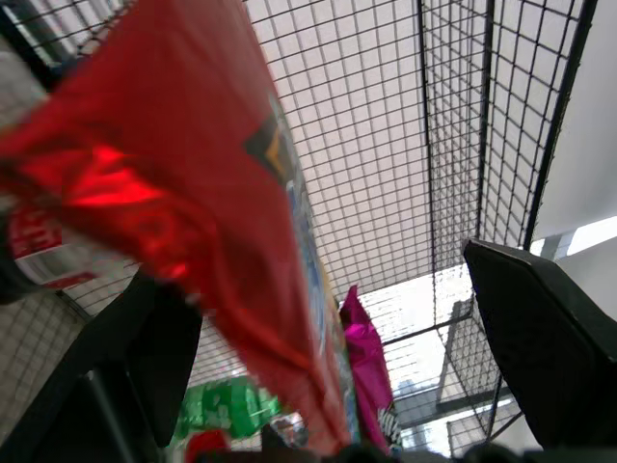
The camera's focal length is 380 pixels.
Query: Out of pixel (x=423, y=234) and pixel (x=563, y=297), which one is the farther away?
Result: pixel (x=423, y=234)
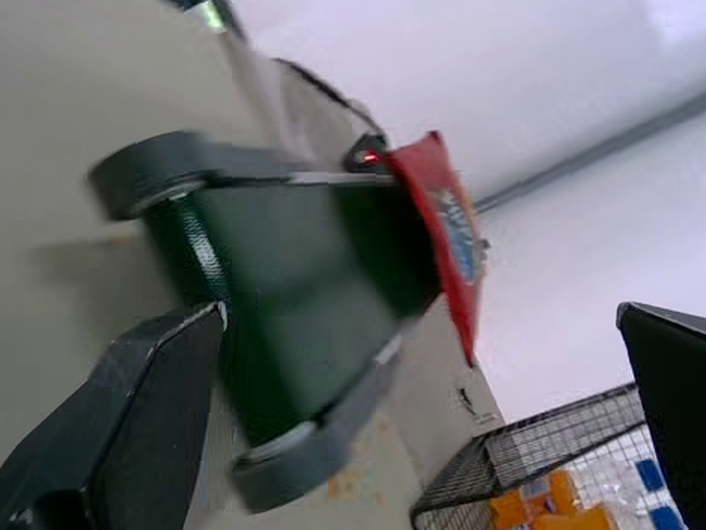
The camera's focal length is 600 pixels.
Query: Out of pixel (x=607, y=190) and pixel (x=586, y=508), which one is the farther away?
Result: pixel (x=607, y=190)
